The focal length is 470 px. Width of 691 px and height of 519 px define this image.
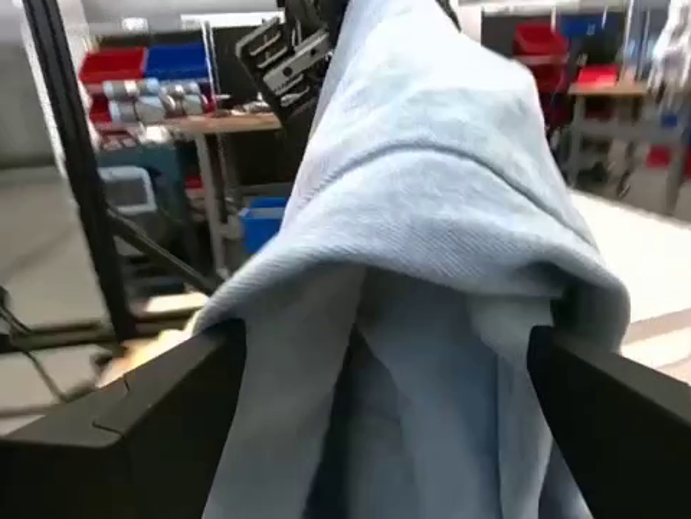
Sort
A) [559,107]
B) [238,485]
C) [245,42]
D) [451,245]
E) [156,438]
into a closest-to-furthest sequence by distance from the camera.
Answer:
[156,438]
[451,245]
[238,485]
[245,42]
[559,107]

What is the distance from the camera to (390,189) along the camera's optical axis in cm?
9.4

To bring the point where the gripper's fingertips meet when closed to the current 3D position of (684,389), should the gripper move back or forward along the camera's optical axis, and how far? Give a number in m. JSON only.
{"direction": "back", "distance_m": 0.036}

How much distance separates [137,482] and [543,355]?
8.0 cm

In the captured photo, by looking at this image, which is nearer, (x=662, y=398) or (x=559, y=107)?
(x=662, y=398)

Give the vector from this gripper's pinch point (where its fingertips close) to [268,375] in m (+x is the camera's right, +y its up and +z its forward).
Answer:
(-0.029, -0.008, 0.000)

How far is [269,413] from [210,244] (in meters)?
2.97

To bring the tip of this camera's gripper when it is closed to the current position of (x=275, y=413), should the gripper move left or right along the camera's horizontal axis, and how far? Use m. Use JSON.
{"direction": "left", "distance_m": 0.027}

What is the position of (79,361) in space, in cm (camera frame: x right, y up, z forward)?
(-50.1, -19.2, 86.7)

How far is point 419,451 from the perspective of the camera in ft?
0.36

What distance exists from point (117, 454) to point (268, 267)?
0.04m

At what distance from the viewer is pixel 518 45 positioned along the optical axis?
4.06 meters

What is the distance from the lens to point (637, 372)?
8.0cm

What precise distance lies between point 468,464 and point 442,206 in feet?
0.20

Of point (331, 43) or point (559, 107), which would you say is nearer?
point (331, 43)

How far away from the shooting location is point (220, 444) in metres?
0.09

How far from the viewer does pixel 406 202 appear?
92 mm

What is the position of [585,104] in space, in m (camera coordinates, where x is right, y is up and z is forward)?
(2.015, 1.300, 3.883)

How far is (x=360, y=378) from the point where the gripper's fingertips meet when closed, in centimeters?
1.9

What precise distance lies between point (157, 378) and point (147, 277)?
298.1cm

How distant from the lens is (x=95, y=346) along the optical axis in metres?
0.84

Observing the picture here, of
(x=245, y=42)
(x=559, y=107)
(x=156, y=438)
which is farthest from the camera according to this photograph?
(x=559, y=107)

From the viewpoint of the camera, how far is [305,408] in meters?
0.12

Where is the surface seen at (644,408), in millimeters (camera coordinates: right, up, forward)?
(46, -23, 70)

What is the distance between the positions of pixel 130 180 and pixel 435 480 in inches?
112.29

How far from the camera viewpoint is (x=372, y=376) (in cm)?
12.1

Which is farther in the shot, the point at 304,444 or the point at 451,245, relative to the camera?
the point at 304,444
